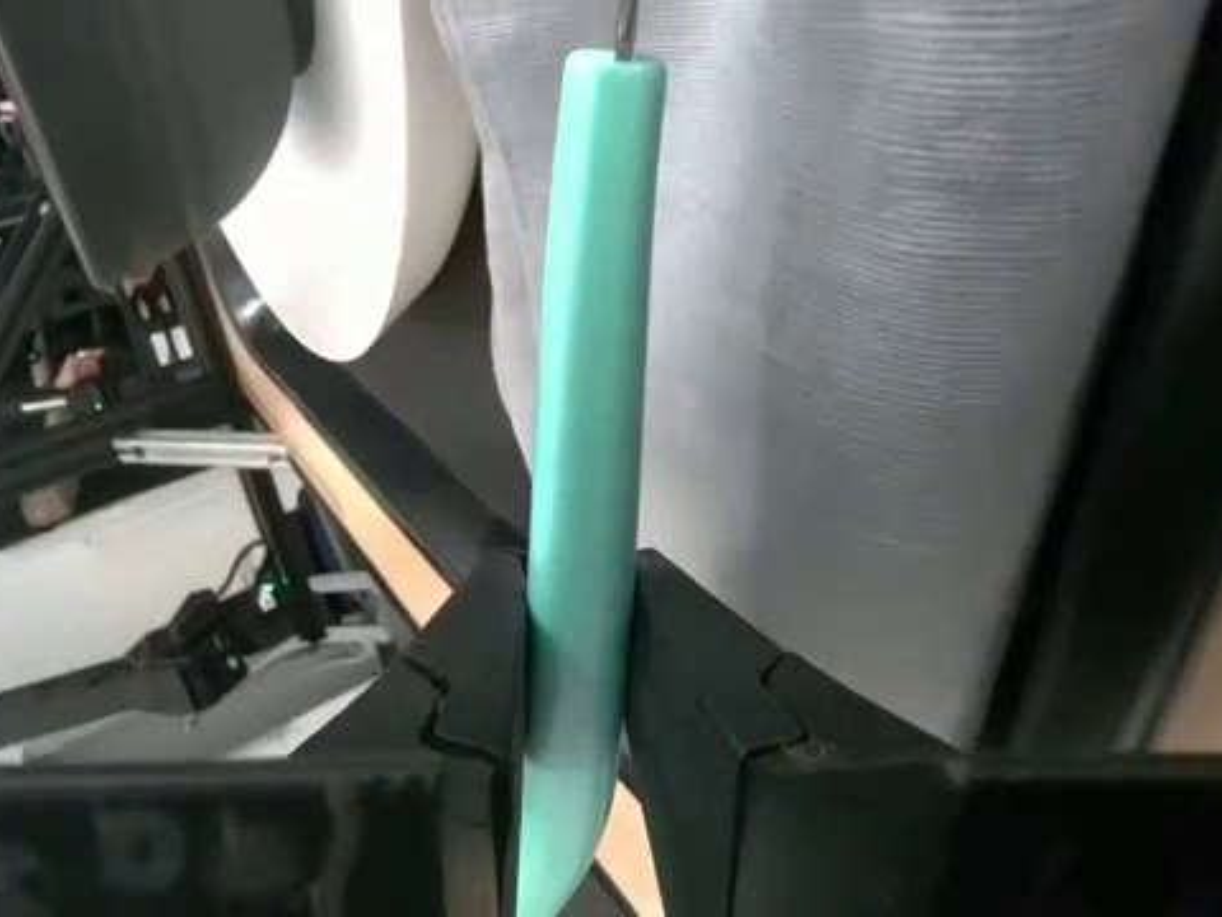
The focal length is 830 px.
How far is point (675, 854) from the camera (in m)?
0.077
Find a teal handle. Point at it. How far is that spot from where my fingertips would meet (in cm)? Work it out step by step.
Where the fingertips would meet: pixel (587, 596), depth ~ 10.9 cm
Teal handle: pixel (609, 115), depth ~ 8.0 cm
Ahead = object depth - fingertip depth = 8.0 - 10.9 = -2.9 cm
Right of the fingertips ~ -0.1 cm
Down from the fingertips ~ -5.1 cm
Straight-line distance = sqrt(ahead**2 + right**2 + down**2) = sqrt((-2.9)**2 + (-0.1)**2 + (-5.1)**2) = 5.9 cm
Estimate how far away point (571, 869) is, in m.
0.093
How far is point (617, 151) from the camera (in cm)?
8.1
